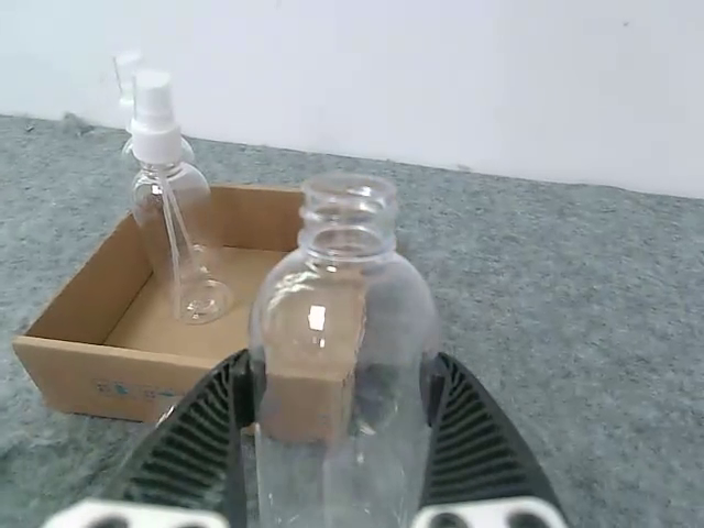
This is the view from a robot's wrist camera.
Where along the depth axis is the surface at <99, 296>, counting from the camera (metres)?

About 0.337 m.

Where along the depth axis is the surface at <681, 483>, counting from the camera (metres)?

About 0.291 m.

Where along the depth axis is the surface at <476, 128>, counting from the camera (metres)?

About 0.537 m.

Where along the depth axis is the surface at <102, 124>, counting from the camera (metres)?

About 0.624 m.

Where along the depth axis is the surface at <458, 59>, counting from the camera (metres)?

About 0.496 m.

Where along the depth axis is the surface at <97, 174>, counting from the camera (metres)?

About 0.555 m.

